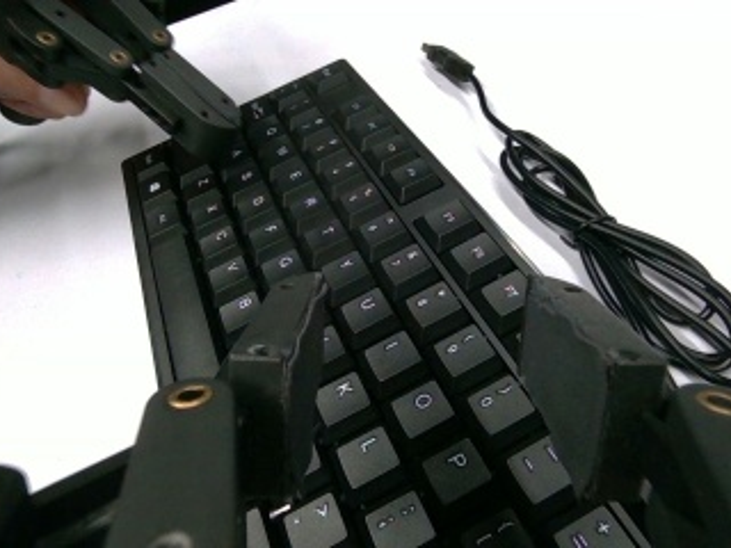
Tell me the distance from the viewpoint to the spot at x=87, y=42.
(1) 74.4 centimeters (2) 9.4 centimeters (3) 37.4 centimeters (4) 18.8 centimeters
4
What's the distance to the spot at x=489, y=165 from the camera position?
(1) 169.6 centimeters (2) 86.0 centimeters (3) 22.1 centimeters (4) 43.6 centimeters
3
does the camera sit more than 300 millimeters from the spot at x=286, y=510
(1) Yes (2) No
2
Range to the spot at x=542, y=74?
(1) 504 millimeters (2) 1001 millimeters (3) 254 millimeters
3
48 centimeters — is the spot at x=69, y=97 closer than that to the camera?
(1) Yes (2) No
1
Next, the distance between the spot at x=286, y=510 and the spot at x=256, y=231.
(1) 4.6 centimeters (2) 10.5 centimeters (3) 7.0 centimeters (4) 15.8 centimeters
2
